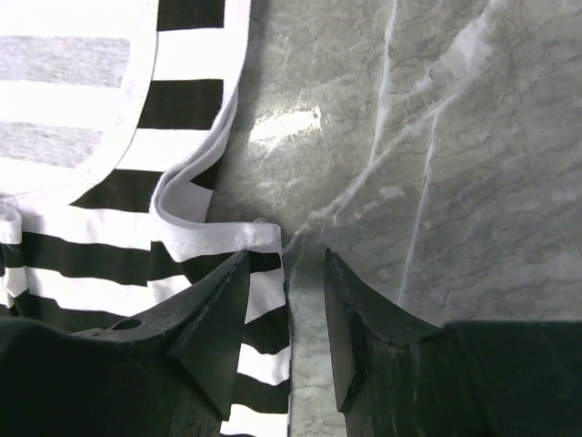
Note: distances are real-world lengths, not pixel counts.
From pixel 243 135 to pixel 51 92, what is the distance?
9.6cm

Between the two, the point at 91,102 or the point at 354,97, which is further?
the point at 91,102

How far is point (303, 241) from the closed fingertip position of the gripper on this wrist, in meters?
0.01

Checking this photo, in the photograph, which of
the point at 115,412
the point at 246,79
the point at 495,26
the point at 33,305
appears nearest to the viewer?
the point at 115,412

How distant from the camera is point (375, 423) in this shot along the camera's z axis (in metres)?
0.07

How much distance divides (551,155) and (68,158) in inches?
7.99

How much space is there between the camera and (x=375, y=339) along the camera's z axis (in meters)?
0.06

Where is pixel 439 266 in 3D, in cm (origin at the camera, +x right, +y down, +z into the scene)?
(5.6, 1.9, 14.0)

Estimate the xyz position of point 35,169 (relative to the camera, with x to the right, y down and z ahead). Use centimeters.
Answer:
(-13.1, -2.3, 17.6)

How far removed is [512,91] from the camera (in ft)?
0.39

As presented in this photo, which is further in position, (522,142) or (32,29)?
(32,29)

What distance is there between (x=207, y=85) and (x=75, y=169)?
0.269 ft

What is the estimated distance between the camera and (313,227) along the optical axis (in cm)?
14.9

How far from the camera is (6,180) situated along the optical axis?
0.18 metres

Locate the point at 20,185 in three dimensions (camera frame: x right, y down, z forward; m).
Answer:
(-0.142, -0.016, 0.180)

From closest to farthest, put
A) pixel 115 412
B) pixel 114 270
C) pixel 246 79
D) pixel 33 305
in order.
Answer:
pixel 115 412 → pixel 246 79 → pixel 114 270 → pixel 33 305

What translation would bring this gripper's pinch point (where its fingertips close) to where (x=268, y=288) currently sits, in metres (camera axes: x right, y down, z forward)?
(-0.008, 0.013, 0.007)

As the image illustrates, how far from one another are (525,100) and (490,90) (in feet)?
0.04

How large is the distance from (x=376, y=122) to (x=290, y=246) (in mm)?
61

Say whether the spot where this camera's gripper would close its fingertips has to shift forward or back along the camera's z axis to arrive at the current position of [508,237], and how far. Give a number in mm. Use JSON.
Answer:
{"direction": "back", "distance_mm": 19}

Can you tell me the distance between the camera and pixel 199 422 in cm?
8.1

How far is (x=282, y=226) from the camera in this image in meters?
0.15

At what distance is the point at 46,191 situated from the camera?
0.583 ft

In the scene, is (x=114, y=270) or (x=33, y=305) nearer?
(x=114, y=270)

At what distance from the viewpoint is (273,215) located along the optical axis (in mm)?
152

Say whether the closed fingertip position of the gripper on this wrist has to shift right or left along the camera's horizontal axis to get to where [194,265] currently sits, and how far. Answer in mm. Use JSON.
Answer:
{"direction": "left", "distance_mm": 38}

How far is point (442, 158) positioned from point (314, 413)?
133 millimetres
